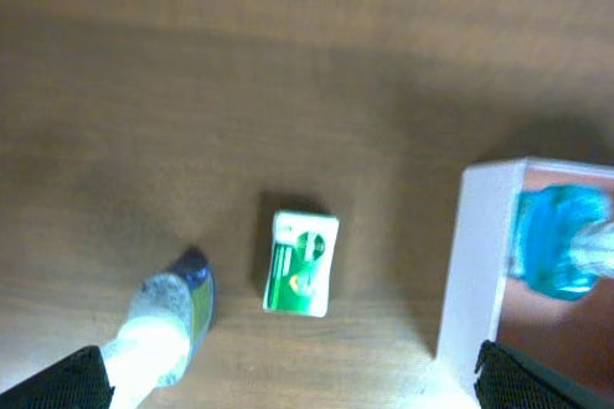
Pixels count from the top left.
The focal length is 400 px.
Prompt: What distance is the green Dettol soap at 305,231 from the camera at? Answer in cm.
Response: 35.4 cm.

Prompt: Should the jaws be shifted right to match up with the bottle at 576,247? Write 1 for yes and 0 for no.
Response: 1

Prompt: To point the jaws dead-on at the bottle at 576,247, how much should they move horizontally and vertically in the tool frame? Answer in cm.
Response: Right by 17.0 cm / down by 4.8 cm.

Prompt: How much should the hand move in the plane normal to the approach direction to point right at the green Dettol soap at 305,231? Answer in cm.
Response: Right by 0.7 cm / down by 8.9 cm.

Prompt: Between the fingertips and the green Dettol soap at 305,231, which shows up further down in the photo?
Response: The fingertips.

